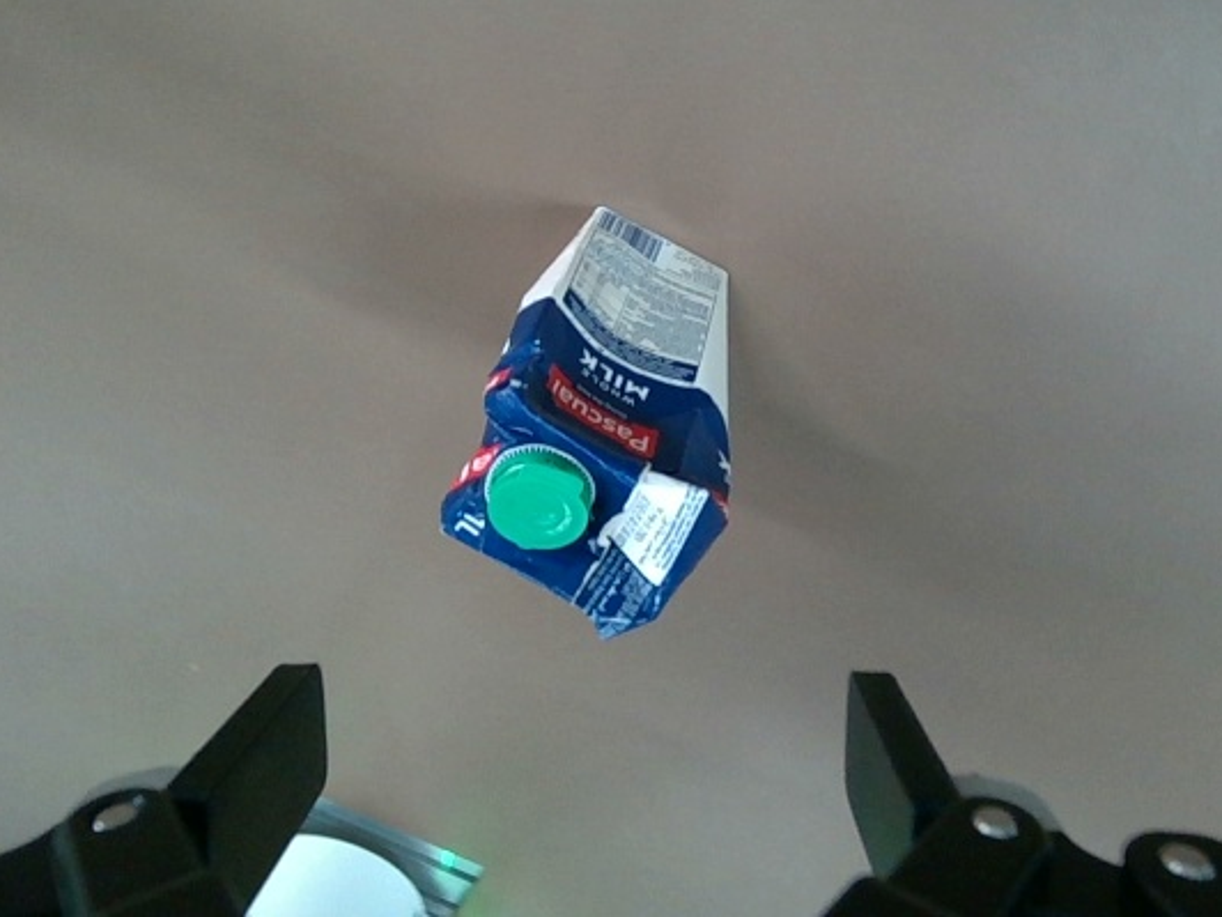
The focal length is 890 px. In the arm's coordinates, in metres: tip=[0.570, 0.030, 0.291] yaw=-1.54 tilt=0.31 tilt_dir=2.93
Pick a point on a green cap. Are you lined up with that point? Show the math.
Green cap: pixel (538, 486)
Where the gripper would land: (667, 263)
Gap right in the picture ≈ -0.029 m
Gap up in the picture ≈ -0.015 m
Picture right, in the arm's axes = (cos(yaw), sin(yaw)) = (cos(-1.54), sin(-1.54)) = (0.031, -1.000)
Picture up, in the arm's axes = (-sin(yaw), cos(yaw)) = (1.000, 0.031)
Move = gap right * picture right + gap up * picture up = -0.029 * (0.031, -1.000) + (-0.015) * (1.000, 0.031) = (-0.016, 0.029) m
Target = tip + move = (0.570, 0.030) + (-0.016, 0.029) = (0.554, 0.059) m
Length of the move = sqrt((-0.016)^2 + 0.029^2) = 0.033 m
Lined up (within 0.02 m)? 0.033 >= 0.02, so no
